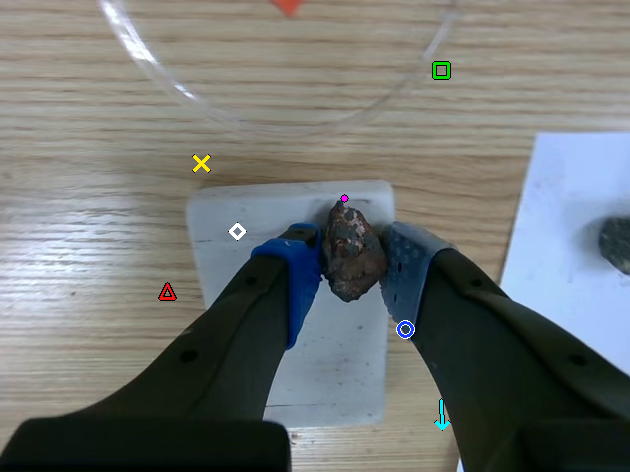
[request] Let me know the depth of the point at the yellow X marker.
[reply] About 115 millimetres.
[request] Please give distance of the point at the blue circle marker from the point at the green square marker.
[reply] About 78 millimetres.
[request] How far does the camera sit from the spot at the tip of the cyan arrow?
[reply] About 175 millimetres.
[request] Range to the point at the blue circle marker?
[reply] About 124 millimetres.
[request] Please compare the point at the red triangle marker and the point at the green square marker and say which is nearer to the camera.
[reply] The point at the green square marker.
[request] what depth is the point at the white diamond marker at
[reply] About 111 millimetres.
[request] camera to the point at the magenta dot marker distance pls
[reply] About 113 millimetres.
